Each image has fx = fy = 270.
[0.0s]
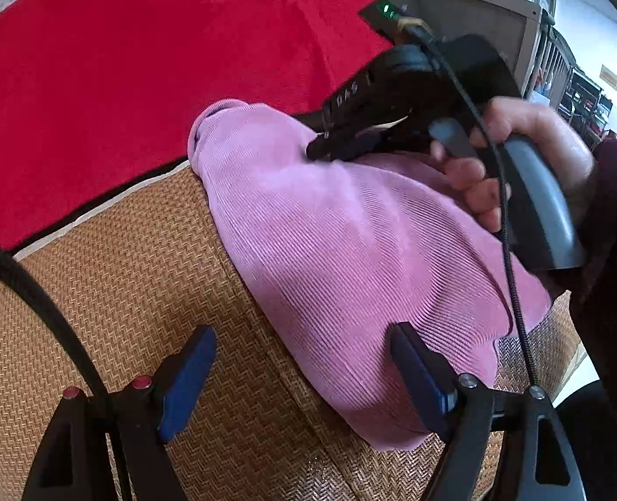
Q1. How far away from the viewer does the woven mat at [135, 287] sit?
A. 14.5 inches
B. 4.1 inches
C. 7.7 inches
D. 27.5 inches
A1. C.

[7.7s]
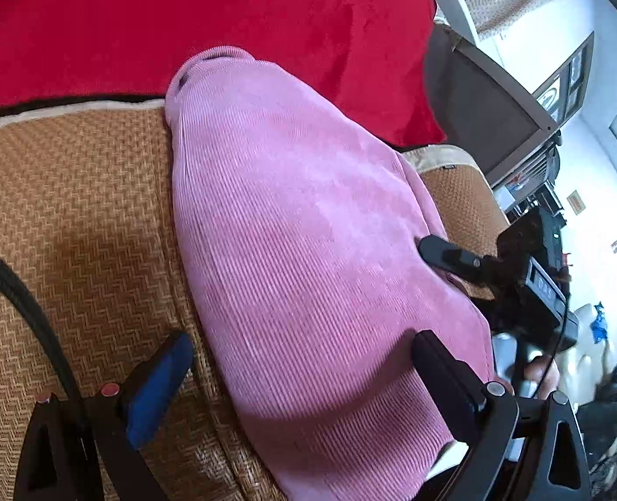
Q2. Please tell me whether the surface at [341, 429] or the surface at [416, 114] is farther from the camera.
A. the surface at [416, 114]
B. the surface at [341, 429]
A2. A.

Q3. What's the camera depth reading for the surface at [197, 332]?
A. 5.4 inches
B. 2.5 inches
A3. A.

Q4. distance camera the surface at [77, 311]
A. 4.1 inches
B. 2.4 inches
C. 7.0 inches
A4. A.

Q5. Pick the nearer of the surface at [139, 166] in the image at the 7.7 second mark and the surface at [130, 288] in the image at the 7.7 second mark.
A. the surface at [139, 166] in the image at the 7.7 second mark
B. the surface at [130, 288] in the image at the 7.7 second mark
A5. B.

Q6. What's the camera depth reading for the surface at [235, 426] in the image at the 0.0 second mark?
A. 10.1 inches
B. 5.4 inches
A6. B.

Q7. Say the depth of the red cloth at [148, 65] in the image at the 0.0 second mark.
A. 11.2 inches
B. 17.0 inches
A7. A.

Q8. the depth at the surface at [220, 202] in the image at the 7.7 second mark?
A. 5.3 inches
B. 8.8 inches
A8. A.

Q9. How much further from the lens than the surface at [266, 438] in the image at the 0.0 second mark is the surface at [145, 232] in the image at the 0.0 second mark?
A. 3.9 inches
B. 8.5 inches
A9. A.

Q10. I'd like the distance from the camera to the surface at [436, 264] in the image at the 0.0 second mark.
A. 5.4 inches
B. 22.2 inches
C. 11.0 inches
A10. A.

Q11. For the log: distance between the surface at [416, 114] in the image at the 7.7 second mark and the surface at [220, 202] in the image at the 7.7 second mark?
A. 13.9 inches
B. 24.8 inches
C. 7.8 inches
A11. B.

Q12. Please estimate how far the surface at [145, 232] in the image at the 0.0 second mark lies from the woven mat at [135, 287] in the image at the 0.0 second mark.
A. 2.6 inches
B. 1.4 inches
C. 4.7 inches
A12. A.

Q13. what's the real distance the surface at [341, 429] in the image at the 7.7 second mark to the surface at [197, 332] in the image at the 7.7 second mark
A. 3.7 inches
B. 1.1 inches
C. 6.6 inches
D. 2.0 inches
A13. A.

